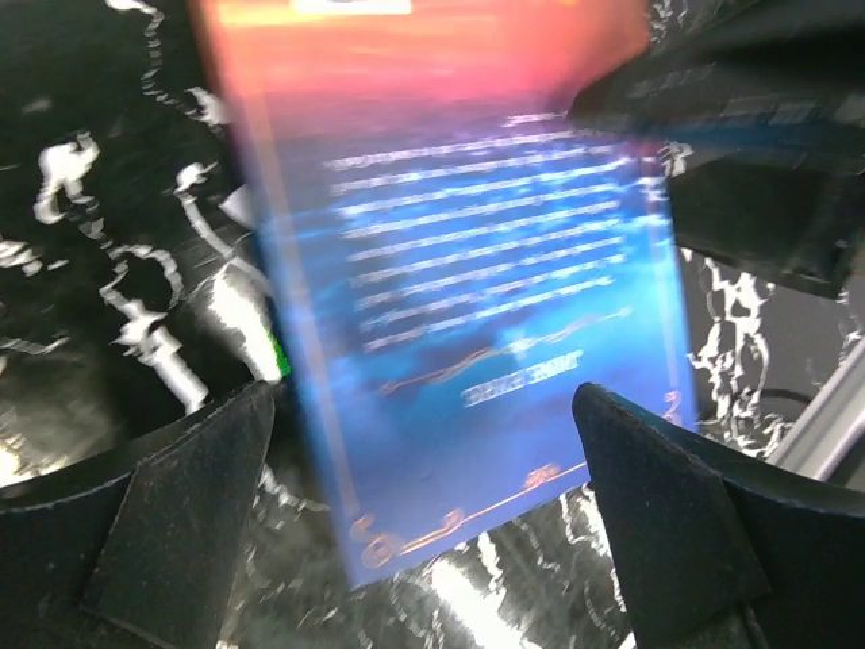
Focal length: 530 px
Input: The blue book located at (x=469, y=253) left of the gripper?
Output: nope
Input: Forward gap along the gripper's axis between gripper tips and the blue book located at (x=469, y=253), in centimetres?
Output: 3.9 centimetres
